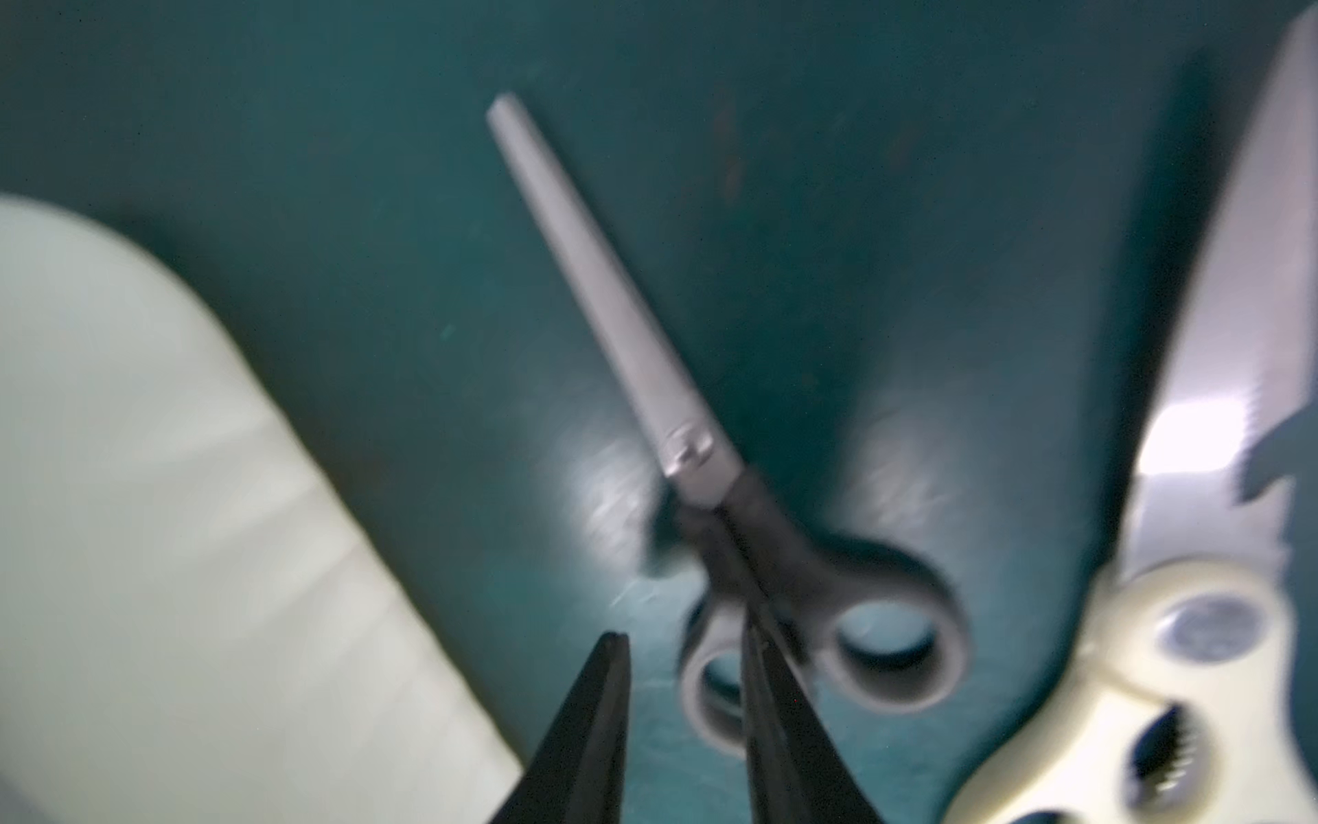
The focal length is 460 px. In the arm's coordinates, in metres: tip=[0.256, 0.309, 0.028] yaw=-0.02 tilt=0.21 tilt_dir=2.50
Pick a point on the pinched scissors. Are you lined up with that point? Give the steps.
Pinched scissors: at (817, 585)
Spot straight below the gripper: (692, 618)
Error right in the image ~ 0.027 m
Error up in the image ~ 0.013 m
Image right, in the arm's axes = (cos(yaw), sin(yaw)) = (cos(-0.02), sin(-0.02)) = (1.000, -0.020)
Image up, in the arm's axes = (-sin(yaw), cos(yaw)) = (0.020, 1.000)
Move = error right * image right + error up * image up = 0.027 * (1.000, -0.020) + 0.013 * (0.020, 1.000) = (0.027, 0.012) m
Target = tip + move = (0.256, 0.309) + (0.027, 0.012) = (0.283, 0.321) m
Distance to move = sqrt(0.027**2 + 0.012**2) = 0.030 m
Lined up (within 0.02 m)? 0.030 >= 0.02, so no
